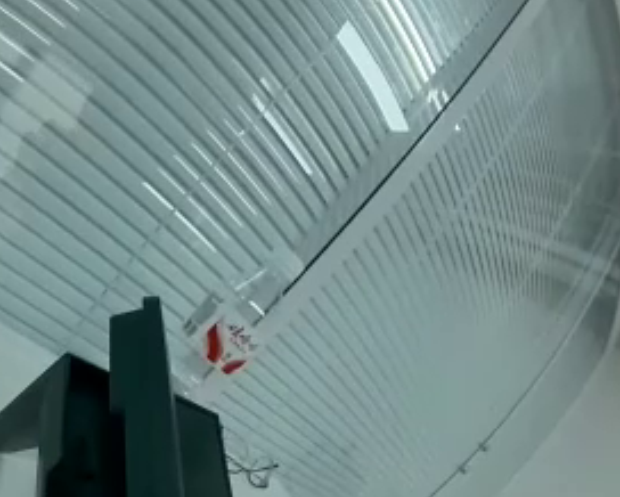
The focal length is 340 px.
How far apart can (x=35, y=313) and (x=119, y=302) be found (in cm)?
9.4

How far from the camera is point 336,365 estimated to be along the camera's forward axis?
55.4 cm

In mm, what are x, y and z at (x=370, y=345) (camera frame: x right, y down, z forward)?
(104, 153, 586)

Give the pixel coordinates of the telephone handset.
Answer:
(140, 413)

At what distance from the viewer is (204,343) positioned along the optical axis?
25.7cm

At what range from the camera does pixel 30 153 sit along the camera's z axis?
0.815 feet

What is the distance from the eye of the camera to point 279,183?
0.418m

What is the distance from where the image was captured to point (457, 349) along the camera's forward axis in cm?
76.4

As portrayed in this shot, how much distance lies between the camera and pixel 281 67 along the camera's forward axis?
0.387 meters

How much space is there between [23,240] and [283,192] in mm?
290

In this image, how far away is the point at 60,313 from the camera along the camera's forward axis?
0.288 m

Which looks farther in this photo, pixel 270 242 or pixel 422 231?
pixel 422 231

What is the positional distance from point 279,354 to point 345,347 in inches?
4.81

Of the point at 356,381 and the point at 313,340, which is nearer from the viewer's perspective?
the point at 313,340

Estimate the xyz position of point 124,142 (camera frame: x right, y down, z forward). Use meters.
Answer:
(-0.163, -0.110, 0.302)

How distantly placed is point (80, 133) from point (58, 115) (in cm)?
2.7

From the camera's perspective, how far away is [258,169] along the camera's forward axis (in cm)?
39.8

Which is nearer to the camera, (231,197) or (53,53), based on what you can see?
(53,53)
